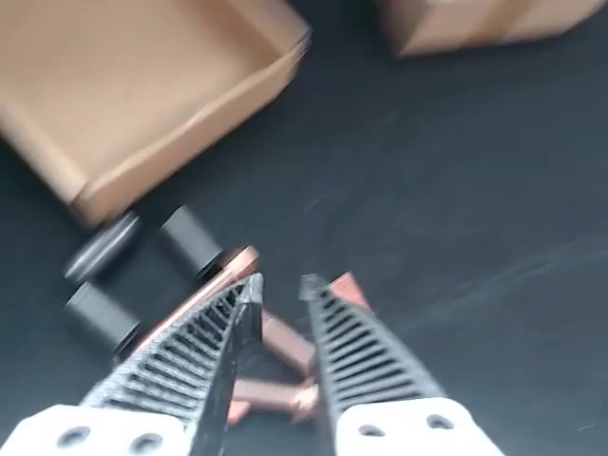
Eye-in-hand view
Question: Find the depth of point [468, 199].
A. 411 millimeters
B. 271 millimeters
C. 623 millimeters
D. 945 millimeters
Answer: B

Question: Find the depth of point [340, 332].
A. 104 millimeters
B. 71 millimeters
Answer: A

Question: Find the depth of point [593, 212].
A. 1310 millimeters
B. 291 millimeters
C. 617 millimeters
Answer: B

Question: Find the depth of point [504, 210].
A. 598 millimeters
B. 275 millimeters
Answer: B

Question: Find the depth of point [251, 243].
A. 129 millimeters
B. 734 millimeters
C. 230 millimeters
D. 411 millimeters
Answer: C

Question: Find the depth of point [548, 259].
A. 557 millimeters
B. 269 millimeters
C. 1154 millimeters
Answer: B

